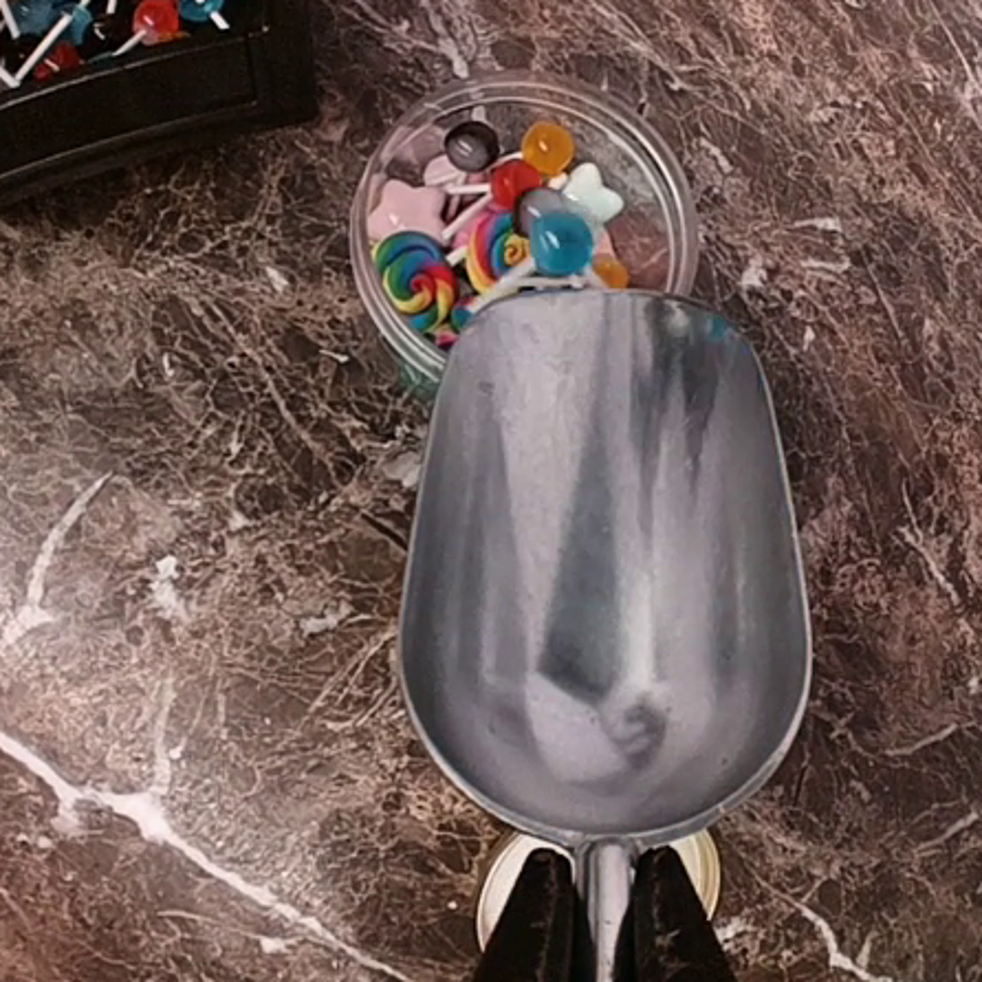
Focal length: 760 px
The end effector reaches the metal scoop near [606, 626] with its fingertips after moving 0.001 m to the right, 0.025 m up and 0.025 m forward.
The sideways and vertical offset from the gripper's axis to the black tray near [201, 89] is 0.096 m to the left and 0.113 m up.
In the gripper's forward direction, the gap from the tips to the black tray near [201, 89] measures 0.112 m.
